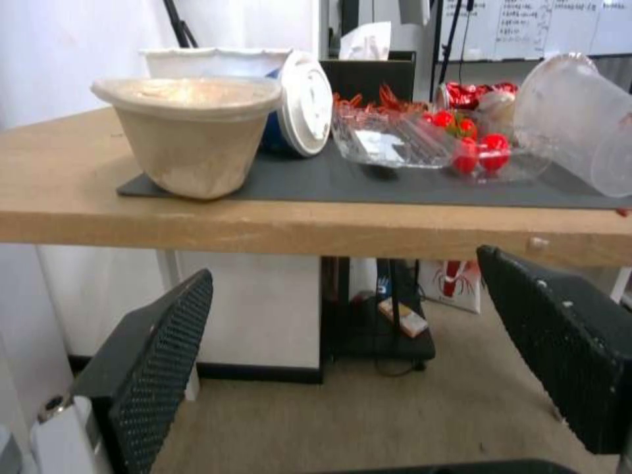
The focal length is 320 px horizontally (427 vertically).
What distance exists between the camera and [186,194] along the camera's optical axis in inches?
9.67

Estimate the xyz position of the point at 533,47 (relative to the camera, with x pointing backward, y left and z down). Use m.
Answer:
(-2.328, -1.538, -1.057)

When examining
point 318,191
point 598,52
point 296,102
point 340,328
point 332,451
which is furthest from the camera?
point 598,52

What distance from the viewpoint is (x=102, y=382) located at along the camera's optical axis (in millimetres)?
68

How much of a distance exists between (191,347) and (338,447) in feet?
3.057

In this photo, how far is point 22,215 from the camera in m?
0.235

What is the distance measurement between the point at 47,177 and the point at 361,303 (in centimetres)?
112.6

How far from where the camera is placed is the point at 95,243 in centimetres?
24.2

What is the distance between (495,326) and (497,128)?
117.2 centimetres

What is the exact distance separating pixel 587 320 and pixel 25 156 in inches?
19.46

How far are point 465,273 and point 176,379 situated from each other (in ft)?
4.675

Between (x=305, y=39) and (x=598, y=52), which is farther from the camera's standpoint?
(x=598, y=52)

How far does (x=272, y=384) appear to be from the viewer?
1097 millimetres

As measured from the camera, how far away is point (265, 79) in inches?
11.67

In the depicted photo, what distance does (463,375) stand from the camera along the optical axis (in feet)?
3.737

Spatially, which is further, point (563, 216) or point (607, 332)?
point (563, 216)

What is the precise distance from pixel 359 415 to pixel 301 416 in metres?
0.178

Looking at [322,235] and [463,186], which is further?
[463,186]

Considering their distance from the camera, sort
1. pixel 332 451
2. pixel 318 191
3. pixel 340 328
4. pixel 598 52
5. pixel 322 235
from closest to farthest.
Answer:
pixel 322 235 < pixel 318 191 < pixel 332 451 < pixel 340 328 < pixel 598 52

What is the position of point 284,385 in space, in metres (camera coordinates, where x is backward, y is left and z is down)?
(-1.093, 0.121, 0.365)

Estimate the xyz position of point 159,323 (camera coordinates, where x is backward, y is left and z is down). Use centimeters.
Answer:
(-8.3, 4.2, 1.6)

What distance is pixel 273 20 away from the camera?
737 millimetres

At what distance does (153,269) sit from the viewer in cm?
99.5
